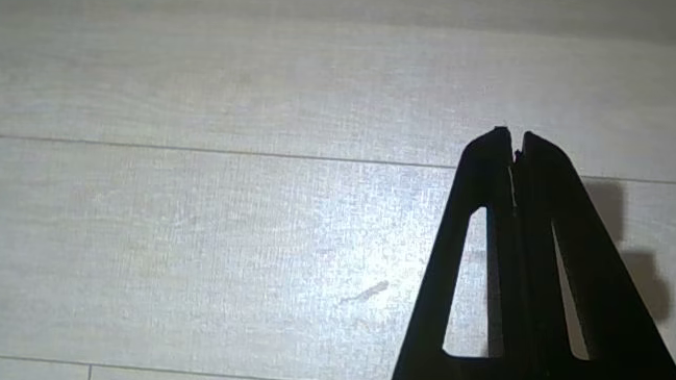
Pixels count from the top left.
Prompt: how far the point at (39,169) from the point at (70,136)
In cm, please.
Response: ~4.1 cm

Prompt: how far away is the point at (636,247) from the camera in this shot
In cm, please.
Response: The point at (636,247) sits about 56.5 cm away.

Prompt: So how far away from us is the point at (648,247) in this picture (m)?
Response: About 0.563 m.

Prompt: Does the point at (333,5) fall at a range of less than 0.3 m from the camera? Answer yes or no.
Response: no

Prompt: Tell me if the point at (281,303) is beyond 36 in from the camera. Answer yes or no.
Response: no

